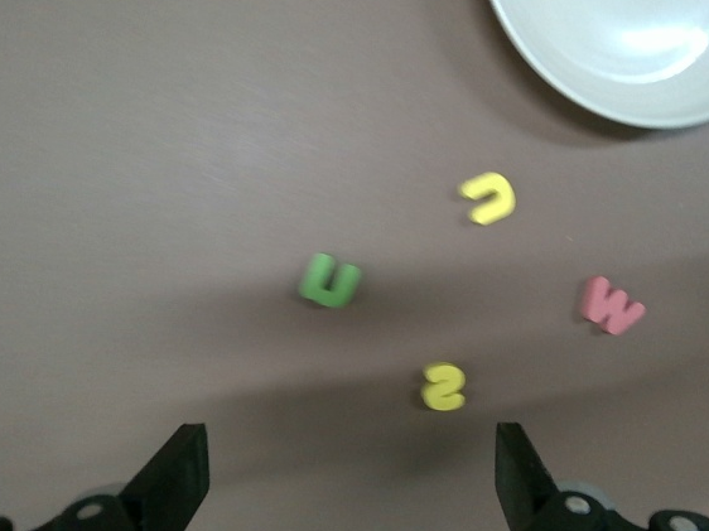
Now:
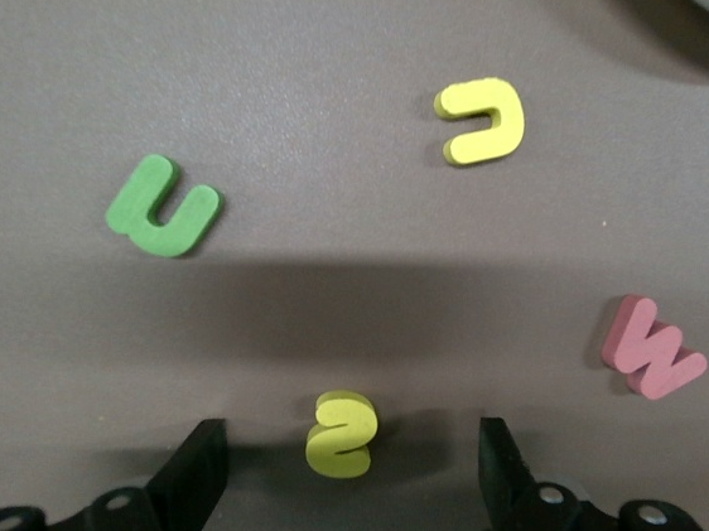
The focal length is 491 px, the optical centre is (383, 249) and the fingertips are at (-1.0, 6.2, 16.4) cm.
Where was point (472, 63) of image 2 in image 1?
[476, 164]
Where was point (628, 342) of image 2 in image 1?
[595, 303]
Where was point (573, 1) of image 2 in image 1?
[526, 116]
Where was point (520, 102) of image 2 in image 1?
[510, 185]
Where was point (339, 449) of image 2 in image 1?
[444, 394]
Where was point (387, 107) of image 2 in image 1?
[434, 199]
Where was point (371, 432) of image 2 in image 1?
[462, 382]
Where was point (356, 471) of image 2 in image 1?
[455, 405]
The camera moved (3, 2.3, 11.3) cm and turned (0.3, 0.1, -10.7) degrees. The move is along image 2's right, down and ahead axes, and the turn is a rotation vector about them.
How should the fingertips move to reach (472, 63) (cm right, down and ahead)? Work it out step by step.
In image 1: (476, 164)
Lens distortion: small
Without the rotation = (476, 164) rotated by (-0.3, -0.1, 10.7) degrees = (489, 185)
Shift in y = 185 - 63 = 122 px
Pixels from centre = 185 - 249 = -64 px
Depth = (focal length * move down - pixels from centre * move ahead) / shift = (491 * 2.3 - (-64) * 11.3) / 122 = (1129.3 - (-723.2)) / 122 = 1852.5 / 122 = 15.2 cm
Right of the camera = (x - centre x) * depth / focal length = (472 - 383) * 15.2 / 491 = 2.8 cm
Down from the camera = (y - centre y) * depth / focal length = (63 - 249) * 15.2 / 491 = -5.8 cm
From the fingertips = (right, down, depth) - fingertips = (2.8, -5.8, 15.2) - (-1.0, 6.2, 16.4) = (3.8, -12.0, -1.2) cm
Between the fingers? no
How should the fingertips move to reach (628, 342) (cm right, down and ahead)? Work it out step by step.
In image 1: (595, 303)
Lens distortion: small
Without the rotation = (595, 303) rotated by (-0.3, -0.1, 10.7) degrees = (580, 344)
Shift in x = 580 - 628 = -48 px
Pixels from centre = 580 - 383 = 197 px
Depth = (focal length * move right - pixels from centre * move ahead) / shift = (491 * 3 - 197 * 11.3) / (-48) = (1473 - 2226.1) / (-48) = -753.1 / (-48) = 15.7 cm
Right of the camera = (x - centre x) * depth / focal length = (628 - 383) * 15.7 / 491 = 7.8 cm
Down from the camera = (y - centre y) * depth / focal length = (342 - 249) * 15.7 / 491 = 3.0 cm
From the fingertips = (right, down, depth) - fingertips = (7.8, 3.0, 15.7) - (-1.0, 6.2, 16.4) = (8.8, -3.2, -0.7) cm
Between the fingers? no
